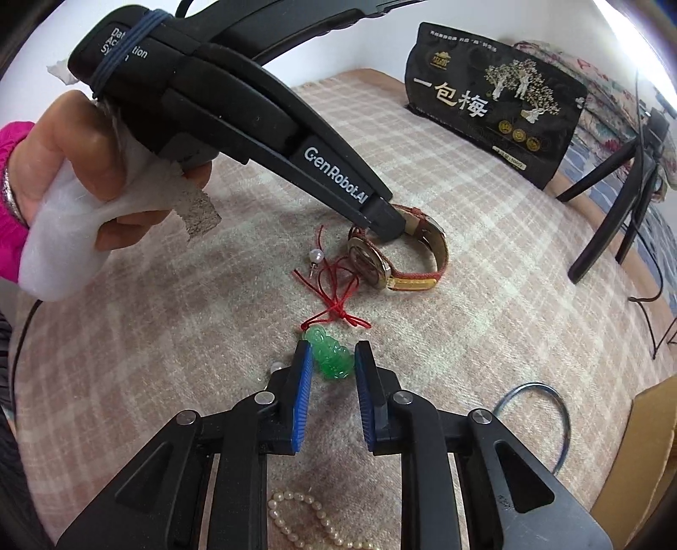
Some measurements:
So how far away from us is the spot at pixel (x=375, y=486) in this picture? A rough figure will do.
The camera is 9 centimetres from the spot at pixel (x=375, y=486).
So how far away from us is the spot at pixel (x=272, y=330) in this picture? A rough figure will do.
The camera is 13 centimetres from the spot at pixel (x=272, y=330).
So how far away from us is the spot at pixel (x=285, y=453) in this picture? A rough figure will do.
The camera is 6 centimetres from the spot at pixel (x=285, y=453).
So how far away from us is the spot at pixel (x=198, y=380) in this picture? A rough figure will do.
The camera is 12 centimetres from the spot at pixel (x=198, y=380).
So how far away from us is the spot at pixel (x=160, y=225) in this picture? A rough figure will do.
The camera is 18 centimetres from the spot at pixel (x=160, y=225).
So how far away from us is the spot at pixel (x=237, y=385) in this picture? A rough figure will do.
The camera is 12 centimetres from the spot at pixel (x=237, y=385).
